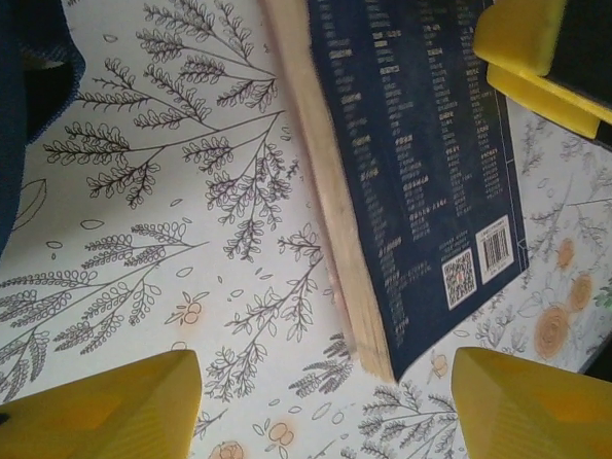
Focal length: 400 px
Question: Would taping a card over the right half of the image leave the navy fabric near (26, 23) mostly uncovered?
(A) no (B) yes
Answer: (B)

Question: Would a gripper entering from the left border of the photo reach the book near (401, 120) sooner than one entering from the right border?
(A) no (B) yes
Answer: (A)

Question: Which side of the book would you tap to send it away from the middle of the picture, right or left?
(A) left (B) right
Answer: (A)

